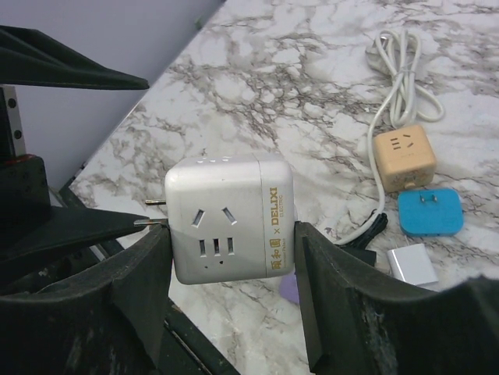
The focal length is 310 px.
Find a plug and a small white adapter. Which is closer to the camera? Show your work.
Plug: pixel (406, 162), depth ≈ 34.8 cm
Small white adapter: pixel (231, 203), depth ≈ 13.3 cm
Compare the depths: 13.3 < 34.8
Closer to the camera: small white adapter
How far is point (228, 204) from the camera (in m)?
0.133
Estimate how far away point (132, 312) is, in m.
0.086
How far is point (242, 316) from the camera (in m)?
0.399
